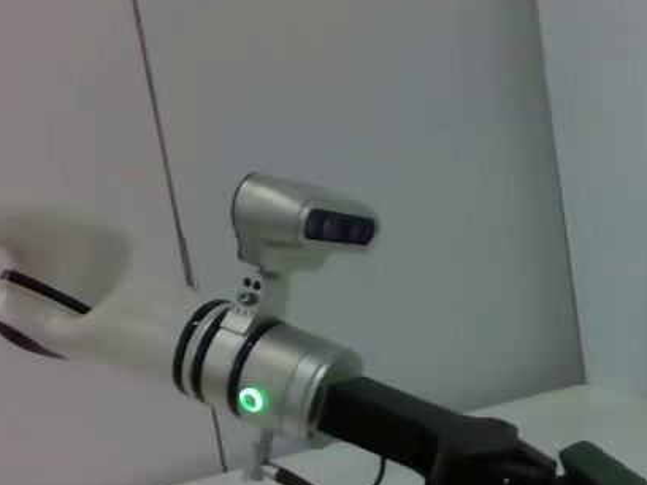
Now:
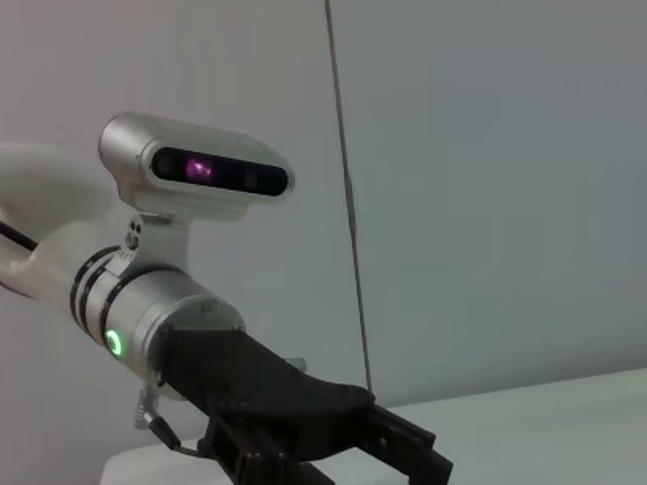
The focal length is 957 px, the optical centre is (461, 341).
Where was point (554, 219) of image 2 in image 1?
[392, 270]
